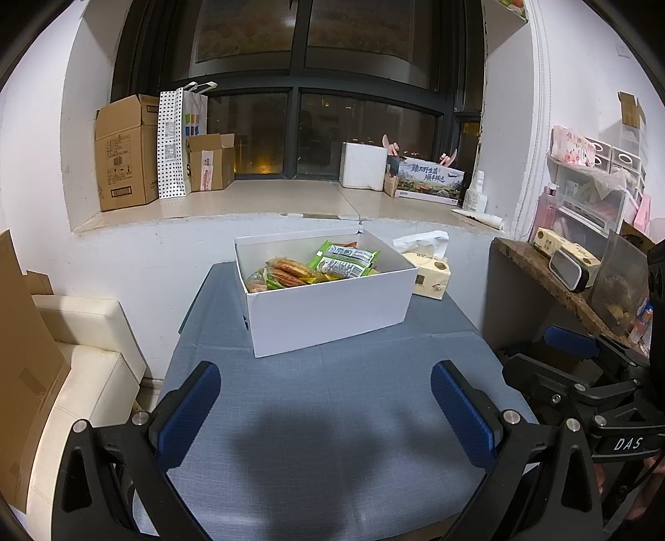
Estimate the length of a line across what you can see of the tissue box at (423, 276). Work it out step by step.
Real span ~ 8.9 cm
Endpoints: (420, 295), (428, 256)
Span in the image = sqrt((428 - 420)**2 + (295 - 256)**2) = 40 px
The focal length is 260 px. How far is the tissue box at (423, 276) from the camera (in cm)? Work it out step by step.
Depth = focal length * real span / span in the image = 260 * 8.9 / 40 = 57.9 cm
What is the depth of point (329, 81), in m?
0.80
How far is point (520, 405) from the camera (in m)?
0.30
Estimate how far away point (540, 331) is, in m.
1.01
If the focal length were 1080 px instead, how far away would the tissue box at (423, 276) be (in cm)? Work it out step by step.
Depth = focal length * real span / span in the image = 1080 * 8.9 / 40 = 240.3 cm
